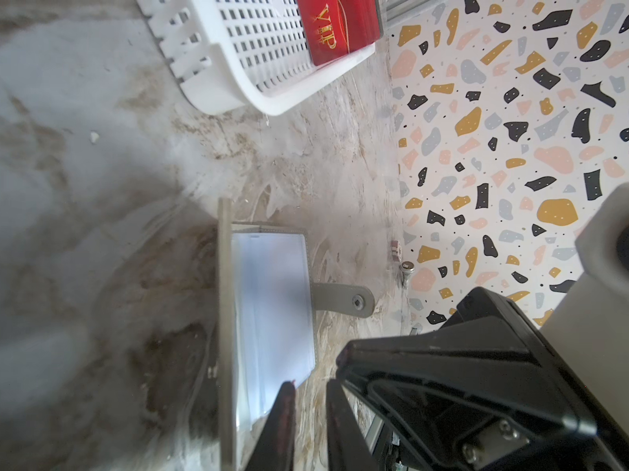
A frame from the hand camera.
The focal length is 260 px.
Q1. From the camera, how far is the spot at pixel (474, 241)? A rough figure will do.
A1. Looks like 24 in.

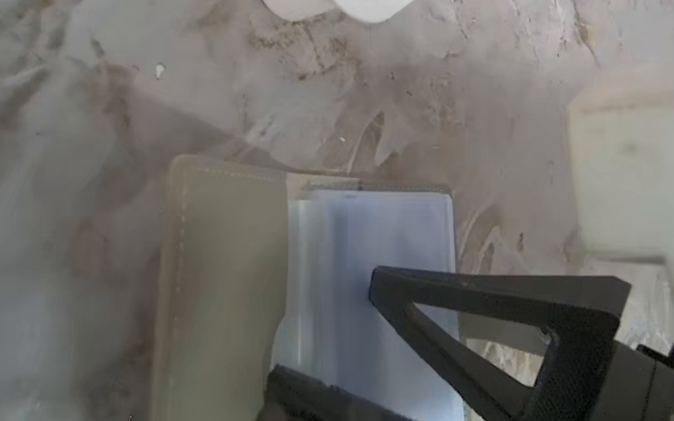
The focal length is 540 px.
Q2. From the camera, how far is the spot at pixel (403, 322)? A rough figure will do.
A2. Looks like 7 in.

